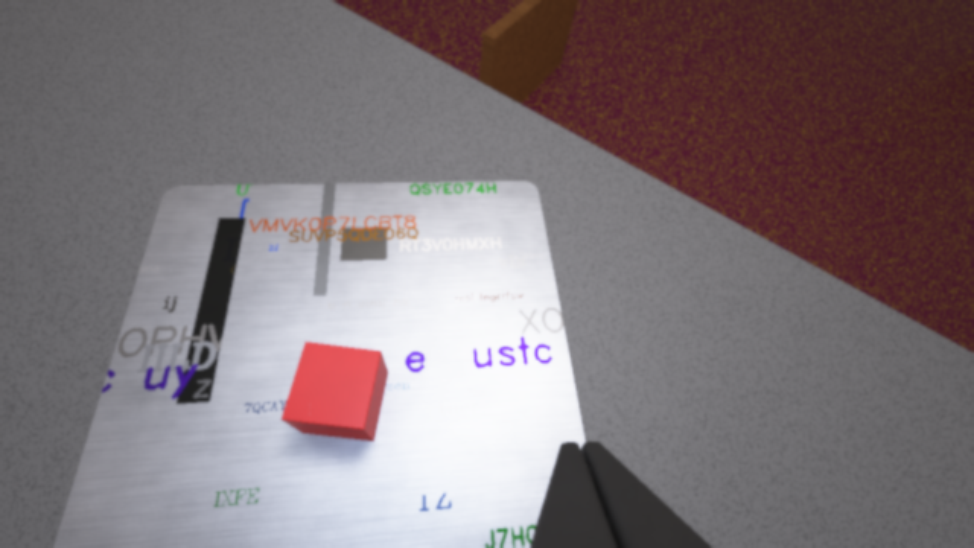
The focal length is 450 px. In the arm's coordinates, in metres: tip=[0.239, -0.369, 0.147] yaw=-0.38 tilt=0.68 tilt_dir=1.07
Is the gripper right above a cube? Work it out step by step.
Cube: at (337, 391)
Where the gripper would land, going straight down: (525, 480)
Error right in the picture ≈ -0.100 m
Error up in the picture ≈ 0.038 m
Picture right, in the arm's axes = (cos(yaw), sin(yaw)) = (cos(-0.38), sin(-0.38)) = (0.929, -0.371)
Picture up, in the arm's axes = (-sin(yaw), cos(yaw)) = (0.371, 0.929)
Move = error right × picture right + error up × picture up = -0.100 × (0.929, -0.371) + 0.038 × (0.371, 0.929) = (-0.079, 0.072) m
New position = tip + move = (0.239, -0.369) + (-0.079, 0.072) = (0.160, -0.297) m
Length of the move = √((-0.079)² + 0.072²) = 0.107 m
Lined up (within 0.02 m)? 0.107 ≥ 0.02, so no
